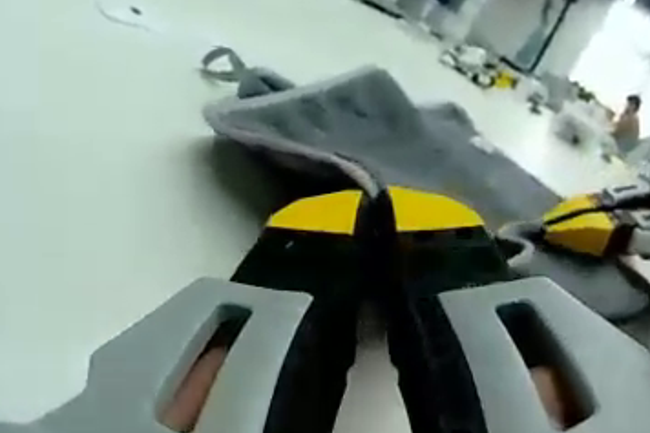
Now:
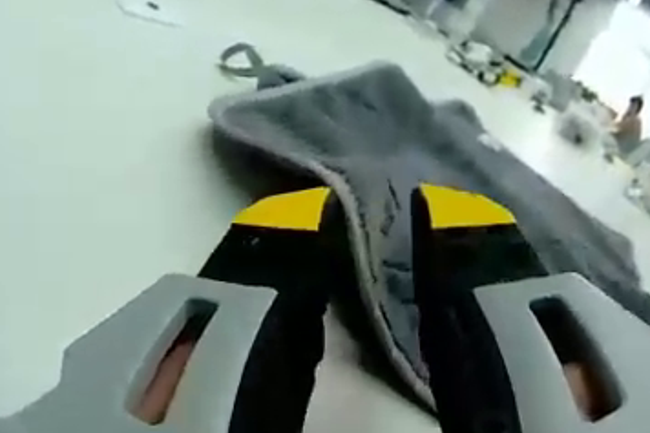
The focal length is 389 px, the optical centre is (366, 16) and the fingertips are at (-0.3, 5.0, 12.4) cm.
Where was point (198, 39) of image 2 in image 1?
[180, 45]
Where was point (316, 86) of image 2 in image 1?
[306, 95]
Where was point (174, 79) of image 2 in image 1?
[161, 86]
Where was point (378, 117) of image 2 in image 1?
[369, 123]
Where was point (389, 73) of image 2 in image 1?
[377, 79]
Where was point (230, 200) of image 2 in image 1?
[224, 211]
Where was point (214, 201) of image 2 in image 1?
[205, 213]
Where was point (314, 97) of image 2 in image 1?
[302, 107]
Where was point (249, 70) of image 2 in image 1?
[231, 73]
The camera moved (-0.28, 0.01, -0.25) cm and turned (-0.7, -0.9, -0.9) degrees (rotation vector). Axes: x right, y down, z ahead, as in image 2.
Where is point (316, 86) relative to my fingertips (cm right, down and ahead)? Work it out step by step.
Same point in image 1: (306, 95)
Lens distortion: small
Without the rotation = (306, 95) rotated by (0.7, 0.9, 0.9) degrees = (311, 89)
Disparity in x = 311 − 316 = -5 px, too small to triangulate
Depth by eye ≈ 24.7 cm
Right of the camera ≈ -3.2 cm
Down from the camera ≈ 4.6 cm
Offset = (right, down, depth) − fingertips = (-3.2, 4.6, 24.7) − (-0.3, 5.0, 12.4) = (-2.9, -0.4, 12.3) cm
Between the fingers? no
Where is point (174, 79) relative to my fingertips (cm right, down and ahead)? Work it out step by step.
Same point in image 1: (161, 86)
Lens distortion: too large to triangulate
Depth by eye ≈ 20.8 cm
Right of the camera ≈ -11.4 cm
Down from the camera ≈ 3.7 cm
Offset = (right, down, depth) − fingertips = (-11.4, 3.7, 20.8) − (-0.3, 5.0, 12.4) = (-11.1, -1.3, 8.4) cm
Between the fingers? no
